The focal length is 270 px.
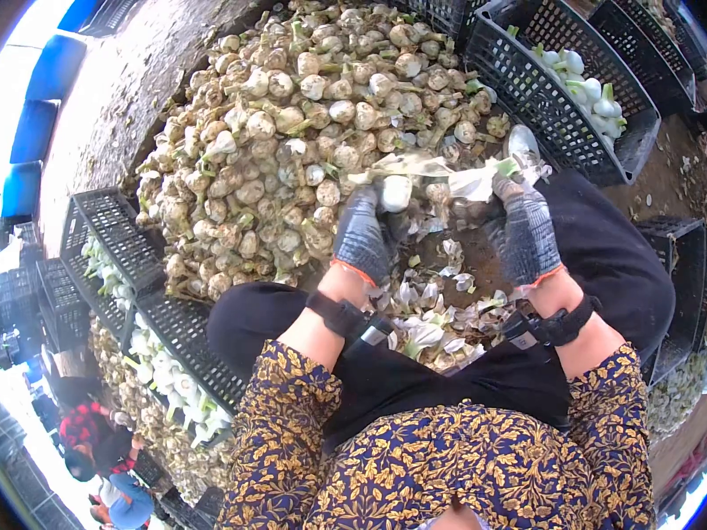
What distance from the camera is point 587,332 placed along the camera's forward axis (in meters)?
0.186

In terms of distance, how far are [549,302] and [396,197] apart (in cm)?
20.3

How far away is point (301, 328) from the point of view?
28.9 centimetres

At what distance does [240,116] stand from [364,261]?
43.3cm

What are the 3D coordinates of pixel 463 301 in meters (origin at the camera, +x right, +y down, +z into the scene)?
(0.269, 0.090, 0.621)

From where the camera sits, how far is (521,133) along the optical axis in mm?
477

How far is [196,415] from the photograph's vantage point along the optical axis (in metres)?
0.594

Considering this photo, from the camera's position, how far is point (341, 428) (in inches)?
14.38

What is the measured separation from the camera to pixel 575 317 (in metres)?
0.194

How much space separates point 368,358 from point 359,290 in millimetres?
138

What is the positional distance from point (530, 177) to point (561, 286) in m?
0.369

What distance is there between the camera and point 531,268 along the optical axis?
20.8cm

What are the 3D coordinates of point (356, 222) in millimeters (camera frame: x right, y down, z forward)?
(3, -45, 285)

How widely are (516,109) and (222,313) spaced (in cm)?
71.4

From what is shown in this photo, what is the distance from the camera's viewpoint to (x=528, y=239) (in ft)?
0.664

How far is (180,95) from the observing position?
1.976 feet

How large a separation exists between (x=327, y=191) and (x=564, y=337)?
479 millimetres

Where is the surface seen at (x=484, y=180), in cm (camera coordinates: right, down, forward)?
(12.9, -8.4, 23.8)
